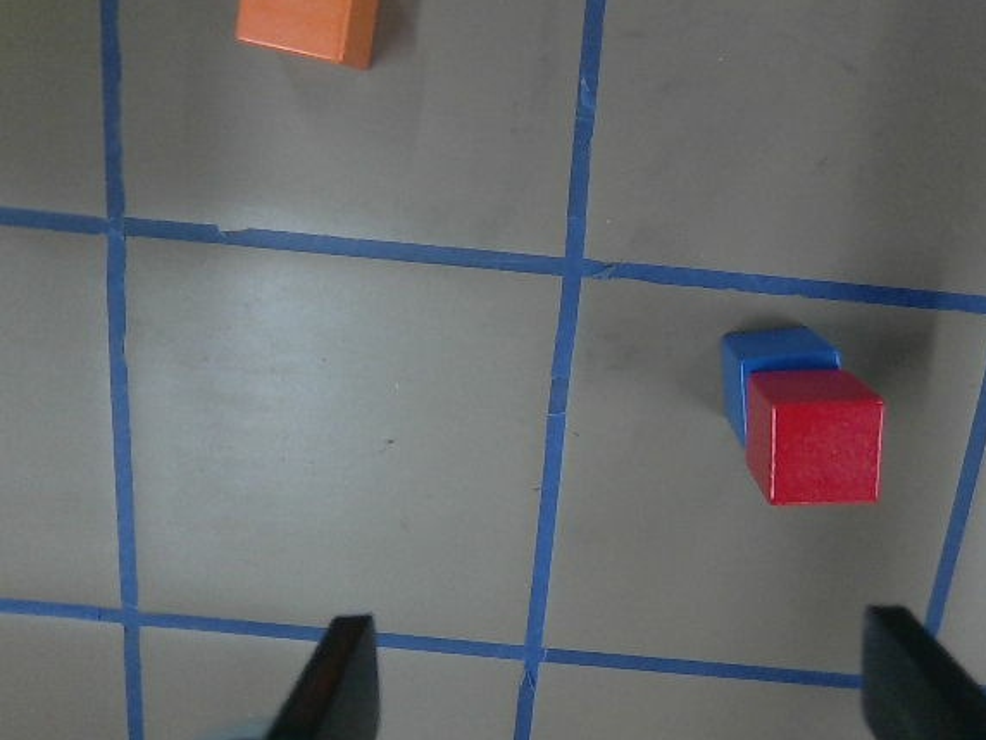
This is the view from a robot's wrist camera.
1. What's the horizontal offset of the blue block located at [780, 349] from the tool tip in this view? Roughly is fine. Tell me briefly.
10 centimetres to the right or so.
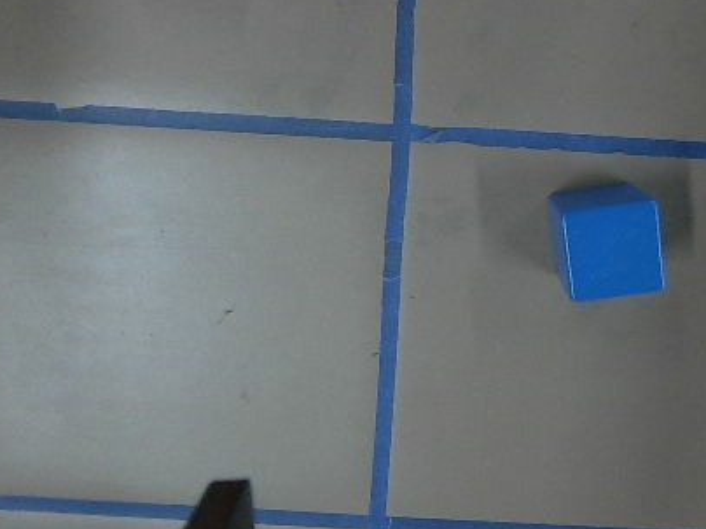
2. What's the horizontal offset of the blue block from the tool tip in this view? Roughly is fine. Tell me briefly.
8 centimetres to the right or so.
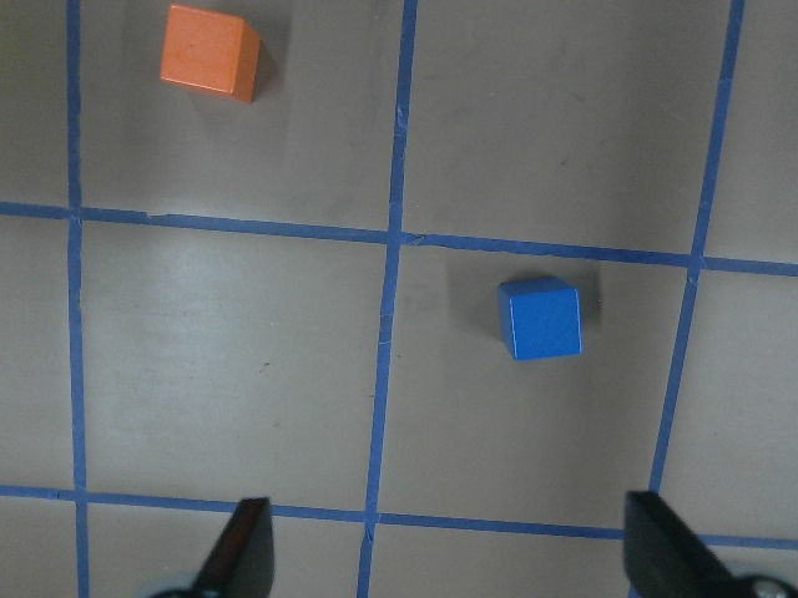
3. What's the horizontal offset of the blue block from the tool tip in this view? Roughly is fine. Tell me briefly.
8 centimetres to the right or so.
